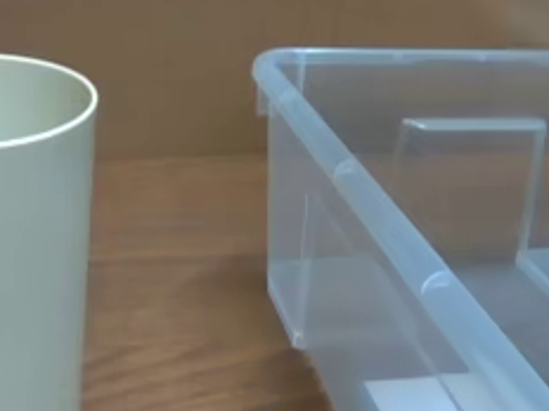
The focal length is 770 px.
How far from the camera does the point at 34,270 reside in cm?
23.0

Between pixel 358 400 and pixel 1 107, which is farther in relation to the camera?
pixel 358 400

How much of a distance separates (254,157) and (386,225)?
38.4 centimetres

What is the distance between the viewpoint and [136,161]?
60.7 centimetres

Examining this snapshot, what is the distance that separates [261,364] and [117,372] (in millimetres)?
74

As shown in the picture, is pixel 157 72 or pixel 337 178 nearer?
pixel 337 178

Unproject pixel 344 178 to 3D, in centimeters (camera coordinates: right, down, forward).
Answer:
(2.5, -1.0, 28.7)

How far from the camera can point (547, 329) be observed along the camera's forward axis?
0.446m

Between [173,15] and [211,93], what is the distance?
6.8 centimetres

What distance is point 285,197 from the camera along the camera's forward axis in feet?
1.256

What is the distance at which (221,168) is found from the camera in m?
0.612

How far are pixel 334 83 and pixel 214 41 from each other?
193 mm

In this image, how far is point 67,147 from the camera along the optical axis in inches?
8.74

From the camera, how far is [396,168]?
457mm

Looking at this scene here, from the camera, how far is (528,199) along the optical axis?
490mm

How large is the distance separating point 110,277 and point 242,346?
3.92 inches

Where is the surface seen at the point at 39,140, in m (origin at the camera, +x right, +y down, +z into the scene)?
(-0.066, -0.018, 0.211)

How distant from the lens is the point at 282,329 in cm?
42.3

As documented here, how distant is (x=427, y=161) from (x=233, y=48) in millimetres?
205

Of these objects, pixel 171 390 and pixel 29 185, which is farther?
pixel 171 390

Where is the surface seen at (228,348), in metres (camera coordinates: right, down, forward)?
(-0.025, 0.076, 0.403)

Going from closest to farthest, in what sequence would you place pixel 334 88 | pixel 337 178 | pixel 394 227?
pixel 394 227
pixel 337 178
pixel 334 88

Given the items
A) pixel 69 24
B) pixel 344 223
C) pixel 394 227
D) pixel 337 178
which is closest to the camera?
pixel 394 227
